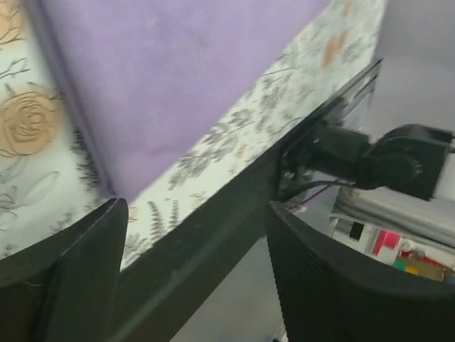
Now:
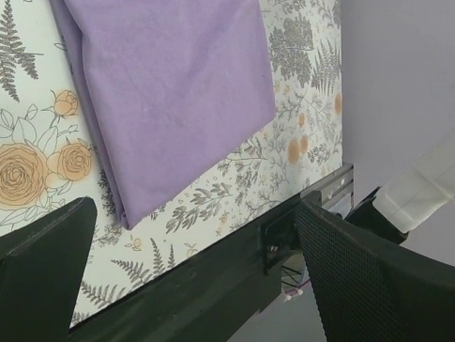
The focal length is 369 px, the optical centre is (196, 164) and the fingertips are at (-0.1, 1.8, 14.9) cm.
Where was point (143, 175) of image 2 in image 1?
[143, 135]
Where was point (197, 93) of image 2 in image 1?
out of view
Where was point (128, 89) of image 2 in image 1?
out of view
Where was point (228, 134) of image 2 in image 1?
[266, 48]
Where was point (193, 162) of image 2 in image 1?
[216, 99]
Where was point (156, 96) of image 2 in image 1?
out of view
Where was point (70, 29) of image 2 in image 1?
out of view
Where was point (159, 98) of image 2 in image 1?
out of view
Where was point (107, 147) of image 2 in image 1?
[84, 102]
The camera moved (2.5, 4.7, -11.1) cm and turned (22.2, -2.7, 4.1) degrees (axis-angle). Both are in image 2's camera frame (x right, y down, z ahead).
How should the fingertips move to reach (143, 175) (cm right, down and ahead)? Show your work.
Match in image 1: (143, 135)
Lens distortion: small
With the camera's turn undone = (143, 135) rotated by (-22.2, 2.7, -4.1) degrees = (162, 285)
Disparity in y = 285 - 175 = 110 px
Pixels from centre = 285 - 164 = 121 px
Depth = (focal length * move down - pixels from centre * move ahead) / disparity = (369 * 4.7 - 121 * (-11.1)) / 110 = (1734.3 - (-1343.1)) / 110 = 3077.4 / 110 = 28.0 cm
Right of the camera = (x - centre x) * depth / focal length = (143 - 196) * 28.0 / 369 = -4.0 cm
Down from the camera = (y - centre y) * depth / focal length = (175 - 164) * 28.0 / 369 = 0.8 cm
From the fingertips = (right, down, depth) - fingertips = (-4.0, 0.8, 28.0) - (-0.1, 1.8, 14.9) = (-3.9, -1.0, 13.1) cm
Between the fingers? no
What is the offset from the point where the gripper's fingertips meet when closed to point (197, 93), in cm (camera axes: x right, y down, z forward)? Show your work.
Match in image 1: out of view, so can't triangulate
Estimated depth ≈ 33.2 cm
Right of the camera = (x - centre x) * depth / focal length = (197 - 196) * 33.2 / 369 = 0.1 cm
Down from the camera = (y - centre y) * depth / focal length = (93 - 164) * 33.2 / 369 = -6.4 cm
From the fingertips = (right, down, depth) - fingertips = (0.1, -6.4, 33.2) - (-0.1, 1.8, 14.9) = (0.2, -8.2, 18.3) cm
Between the fingers? no
